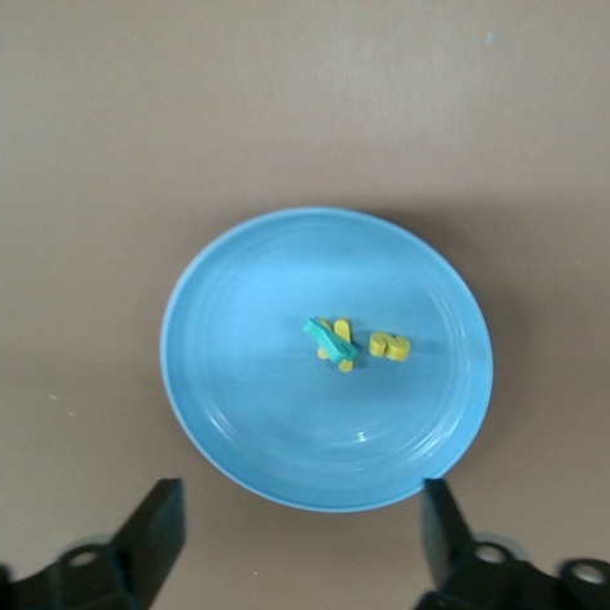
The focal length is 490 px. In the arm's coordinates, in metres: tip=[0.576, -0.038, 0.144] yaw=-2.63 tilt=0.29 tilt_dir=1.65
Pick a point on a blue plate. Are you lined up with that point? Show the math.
Blue plate: at (318, 437)
Spot straight below the gripper: (345, 333)
Error right in the image ≈ -0.019 m
Error up in the image ≈ -0.075 m
Image right, in the arm's axes = (cos(yaw), sin(yaw)) = (cos(-2.63), sin(-2.63)) = (-0.872, -0.490)
Image up, in the arm's axes = (-sin(yaw), cos(yaw)) = (0.490, -0.872)
Move = error right × image right + error up × image up = -0.019 × (-0.872, -0.490) + (-0.075) × (0.490, -0.872) = (-0.020, 0.075) m
Goal = tip + move = (0.576, -0.038) + (-0.020, 0.075) = (0.556, 0.037) m
Distance to move = √((-0.020)² + 0.075²) = 0.078 m
Lined up (within 0.02 m)? 0.078 ≥ 0.02, so no
